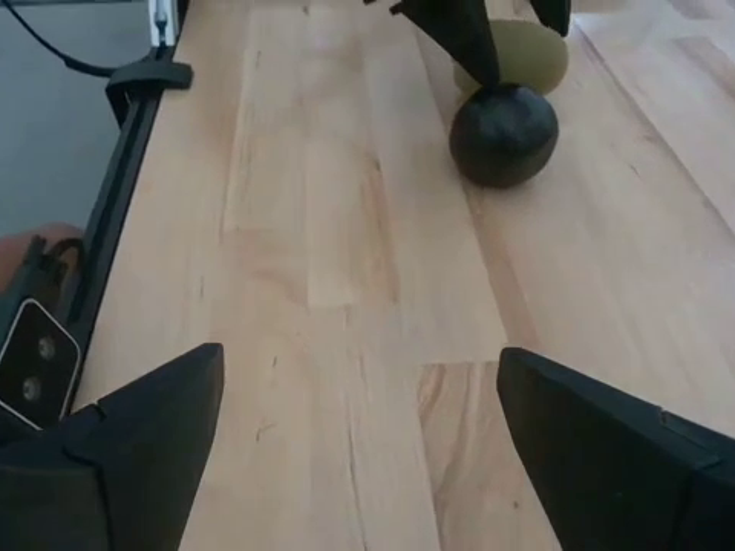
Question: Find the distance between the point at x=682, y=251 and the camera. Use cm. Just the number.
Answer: 27.4

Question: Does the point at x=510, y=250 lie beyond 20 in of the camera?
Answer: no

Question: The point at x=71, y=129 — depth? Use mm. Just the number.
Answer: 1606

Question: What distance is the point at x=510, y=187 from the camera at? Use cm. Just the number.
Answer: 30.2

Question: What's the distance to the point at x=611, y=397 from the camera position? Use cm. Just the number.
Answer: 8.3

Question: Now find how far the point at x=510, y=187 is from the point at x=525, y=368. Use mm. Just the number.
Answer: 223

